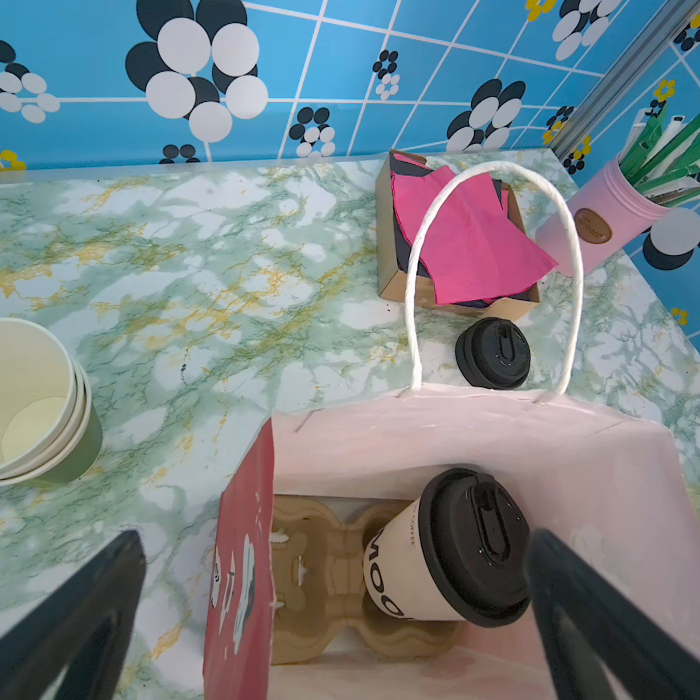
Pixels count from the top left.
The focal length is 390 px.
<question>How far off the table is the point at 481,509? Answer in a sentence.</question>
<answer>The point at 481,509 is 15.6 cm above the table.</answer>
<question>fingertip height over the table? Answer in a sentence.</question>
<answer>To bring its tips level with the table, the hand must descend 30.0 cm.</answer>
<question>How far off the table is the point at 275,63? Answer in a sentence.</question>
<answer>The point at 275,63 is 11.2 cm above the table.</answer>
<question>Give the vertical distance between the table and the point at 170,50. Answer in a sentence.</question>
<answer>The point at 170,50 is 12.0 cm above the table.</answer>
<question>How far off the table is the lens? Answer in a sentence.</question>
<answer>The camera is 40.3 cm above the table.</answer>
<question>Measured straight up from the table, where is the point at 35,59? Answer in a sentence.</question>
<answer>Measured up from the table, the point at 35,59 is at 10.4 cm.</answer>
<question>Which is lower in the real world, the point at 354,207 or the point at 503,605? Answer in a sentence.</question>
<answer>Of the point at 354,207 and the point at 503,605, the point at 354,207 is lower.</answer>
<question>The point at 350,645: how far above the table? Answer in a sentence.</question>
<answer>Measured up from the table, the point at 350,645 is at 2.4 cm.</answer>
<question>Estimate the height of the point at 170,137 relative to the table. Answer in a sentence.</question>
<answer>The point at 170,137 is 1.6 cm above the table.</answer>
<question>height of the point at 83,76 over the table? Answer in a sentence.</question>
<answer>The point at 83,76 is 9.0 cm above the table.</answer>
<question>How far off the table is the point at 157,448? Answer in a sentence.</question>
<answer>Relative to the table, the height of the point at 157,448 is 0.0 cm.</answer>
